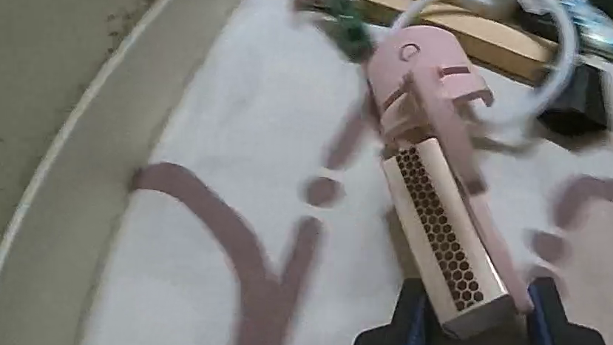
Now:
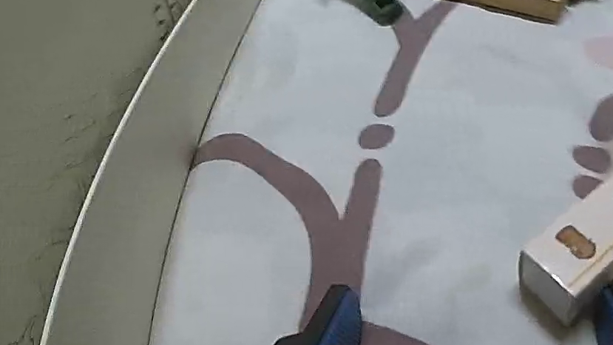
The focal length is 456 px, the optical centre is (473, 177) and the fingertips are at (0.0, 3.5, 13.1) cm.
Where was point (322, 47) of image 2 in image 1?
[284, 76]
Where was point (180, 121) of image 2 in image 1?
[122, 143]
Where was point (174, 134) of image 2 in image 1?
[114, 158]
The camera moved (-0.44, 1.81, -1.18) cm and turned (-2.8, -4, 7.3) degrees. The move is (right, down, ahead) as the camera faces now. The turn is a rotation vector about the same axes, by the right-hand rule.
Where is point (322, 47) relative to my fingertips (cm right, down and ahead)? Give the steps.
Match in image 1: (284, 76)
Lens distortion: too large to triangulate
Depth ≈ 19.7 cm
Right of the camera ≈ -7.0 cm
Down from the camera ≈ -6.0 cm
From the fingertips = (right, down, depth) − fingertips = (-7.0, -6.0, 19.7) − (0.0, 3.5, 13.1) = (-7.0, -9.5, 6.6) cm
If I closed now, would that point be between the fingertips? no
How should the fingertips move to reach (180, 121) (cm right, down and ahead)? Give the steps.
Match in image 1: (122, 143)
Lens distortion: too large to triangulate
Depth ≈ 14.3 cm
Right of the camera ≈ -10.9 cm
Down from the camera ≈ -2.1 cm
From the fingertips = (right, down, depth) − fingertips = (-10.9, -2.1, 14.3) − (0.0, 3.5, 13.1) = (-10.9, -5.6, 1.2) cm
If I closed now, would that point be between the fingertips? no
